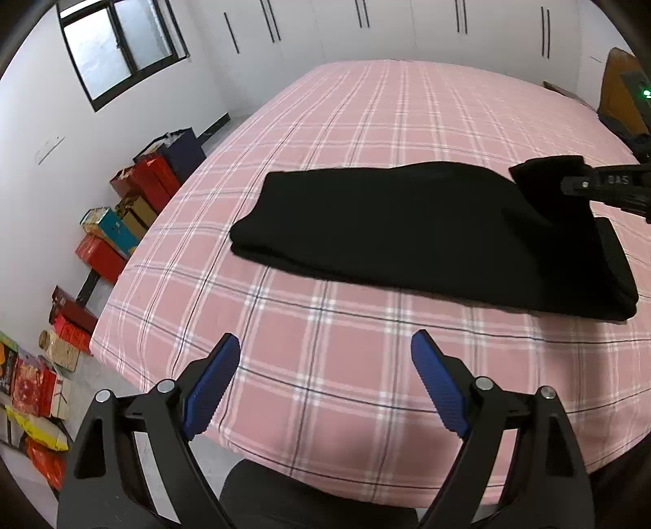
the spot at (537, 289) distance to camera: 23 cm
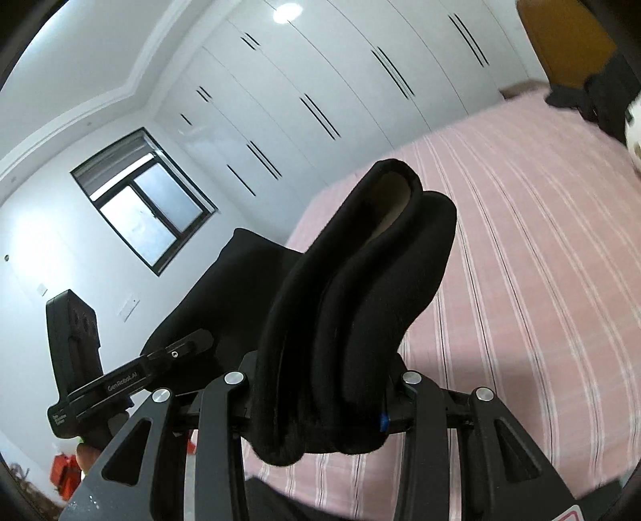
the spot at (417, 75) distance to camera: 149 cm
